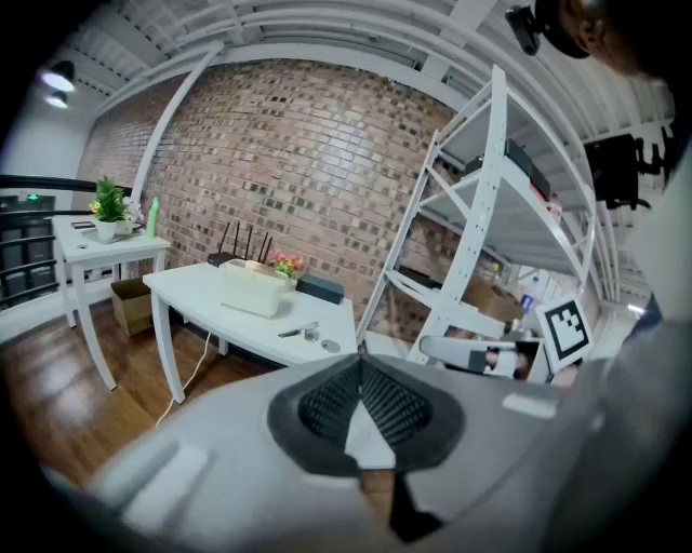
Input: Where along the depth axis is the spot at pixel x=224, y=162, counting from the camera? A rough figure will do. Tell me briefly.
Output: Estimated at 78 centimetres.
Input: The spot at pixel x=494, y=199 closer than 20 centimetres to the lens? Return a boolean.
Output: False
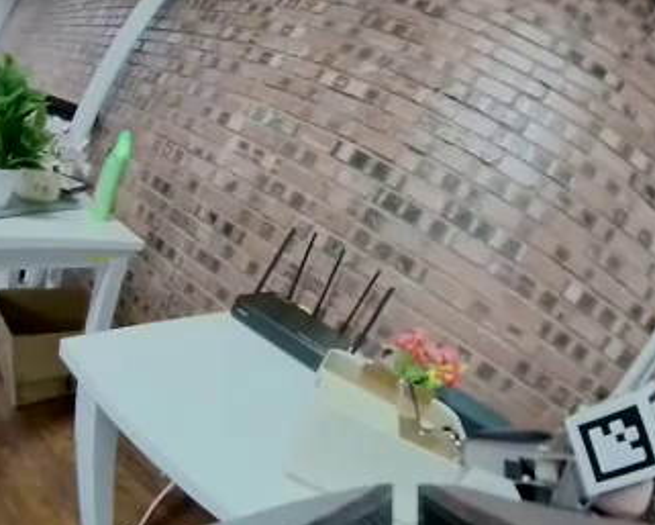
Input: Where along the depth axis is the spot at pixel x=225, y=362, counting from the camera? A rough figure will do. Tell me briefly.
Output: Estimated at 48 centimetres.
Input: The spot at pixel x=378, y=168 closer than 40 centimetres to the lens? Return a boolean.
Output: False
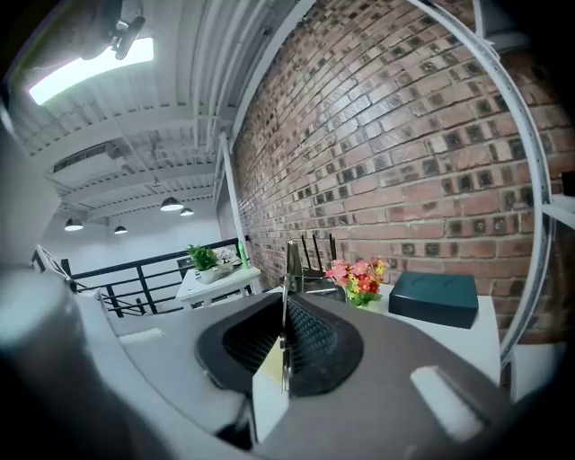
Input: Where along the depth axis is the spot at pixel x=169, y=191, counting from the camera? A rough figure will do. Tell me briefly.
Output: Estimated at 356 centimetres.
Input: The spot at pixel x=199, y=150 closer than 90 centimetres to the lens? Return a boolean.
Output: False
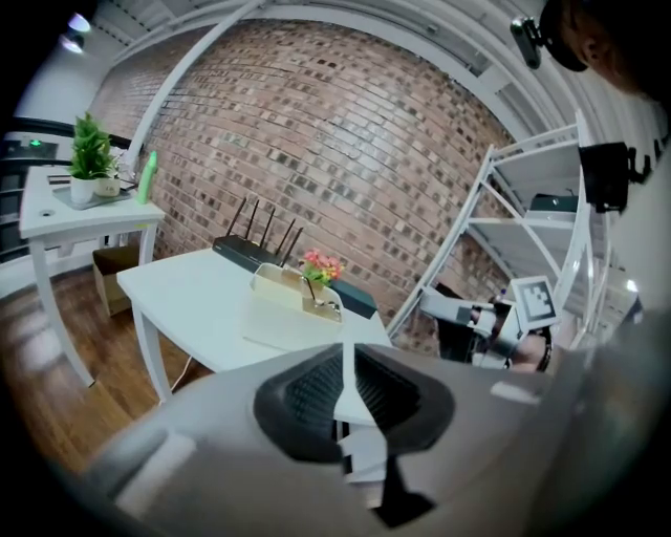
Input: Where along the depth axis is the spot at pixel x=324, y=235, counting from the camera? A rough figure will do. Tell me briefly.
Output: Estimated at 74 centimetres.
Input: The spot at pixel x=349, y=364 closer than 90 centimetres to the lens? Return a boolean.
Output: True
